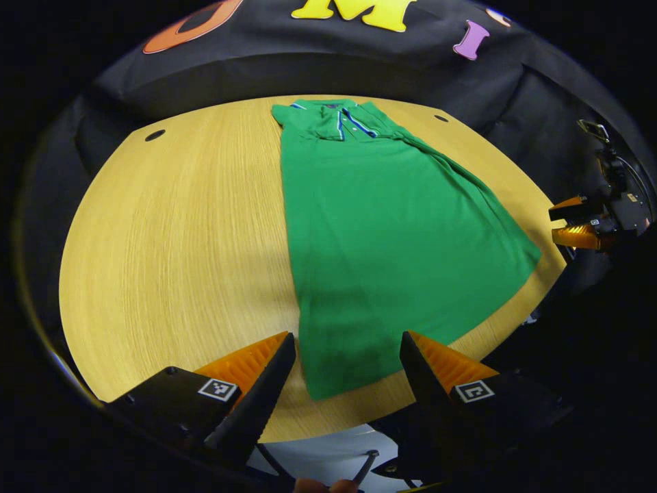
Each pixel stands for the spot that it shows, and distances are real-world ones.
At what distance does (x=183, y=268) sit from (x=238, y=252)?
6.4cm

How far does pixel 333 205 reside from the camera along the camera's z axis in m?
0.24

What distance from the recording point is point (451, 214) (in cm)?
24.6

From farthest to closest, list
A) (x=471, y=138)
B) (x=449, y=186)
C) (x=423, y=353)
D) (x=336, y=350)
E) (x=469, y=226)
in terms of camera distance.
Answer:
(x=471, y=138), (x=449, y=186), (x=469, y=226), (x=336, y=350), (x=423, y=353)

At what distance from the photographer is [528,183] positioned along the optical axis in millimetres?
382

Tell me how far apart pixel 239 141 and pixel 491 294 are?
17.45 inches

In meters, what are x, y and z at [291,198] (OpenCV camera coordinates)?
(-0.043, -0.061, 0.239)

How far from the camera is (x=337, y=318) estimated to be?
0.17 m

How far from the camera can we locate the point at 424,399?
0.259ft

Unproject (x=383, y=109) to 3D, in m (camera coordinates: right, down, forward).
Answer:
(0.130, -0.407, 0.454)

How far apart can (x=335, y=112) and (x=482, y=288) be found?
17.33 inches

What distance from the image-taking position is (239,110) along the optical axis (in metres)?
0.40

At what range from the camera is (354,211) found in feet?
0.77

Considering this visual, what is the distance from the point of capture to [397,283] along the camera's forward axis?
192 mm

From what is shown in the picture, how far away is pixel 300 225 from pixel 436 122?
0.56 metres

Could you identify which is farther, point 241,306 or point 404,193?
point 404,193

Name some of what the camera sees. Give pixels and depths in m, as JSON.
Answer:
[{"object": "wooden desk", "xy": [176, 246], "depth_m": 0.195}]

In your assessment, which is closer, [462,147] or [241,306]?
[241,306]
